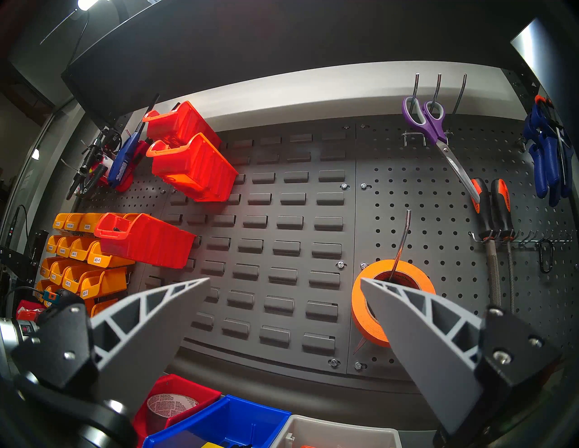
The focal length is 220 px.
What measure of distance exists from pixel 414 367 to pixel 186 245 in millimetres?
448

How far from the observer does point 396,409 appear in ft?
0.875

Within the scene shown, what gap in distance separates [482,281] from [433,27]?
542 millimetres

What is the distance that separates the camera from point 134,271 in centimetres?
49.0

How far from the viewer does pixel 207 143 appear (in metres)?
0.382

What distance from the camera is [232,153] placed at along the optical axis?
20.98 inches

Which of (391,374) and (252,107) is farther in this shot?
(252,107)

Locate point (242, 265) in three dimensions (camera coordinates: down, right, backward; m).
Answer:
(0.083, -0.082, -0.417)

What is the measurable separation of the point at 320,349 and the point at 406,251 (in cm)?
20.9

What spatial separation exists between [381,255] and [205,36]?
2.156 feet

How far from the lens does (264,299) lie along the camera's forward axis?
1.252ft

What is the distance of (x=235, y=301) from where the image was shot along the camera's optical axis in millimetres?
394

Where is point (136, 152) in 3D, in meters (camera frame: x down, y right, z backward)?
(-0.169, -0.359, -0.490)

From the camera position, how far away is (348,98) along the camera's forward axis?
64.1 cm

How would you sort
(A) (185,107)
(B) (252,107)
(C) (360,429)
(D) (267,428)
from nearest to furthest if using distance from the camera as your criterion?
(C) (360,429), (D) (267,428), (A) (185,107), (B) (252,107)

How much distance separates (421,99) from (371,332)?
0.647 m

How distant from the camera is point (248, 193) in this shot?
1.559 feet

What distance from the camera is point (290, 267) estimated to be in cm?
39.1

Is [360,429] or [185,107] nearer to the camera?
[360,429]

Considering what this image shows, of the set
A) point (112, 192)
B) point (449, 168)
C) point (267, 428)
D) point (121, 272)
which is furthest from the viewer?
point (112, 192)

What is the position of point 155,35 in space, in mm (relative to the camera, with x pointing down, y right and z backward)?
(-498, -346, -476)

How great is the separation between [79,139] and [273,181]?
132.5cm
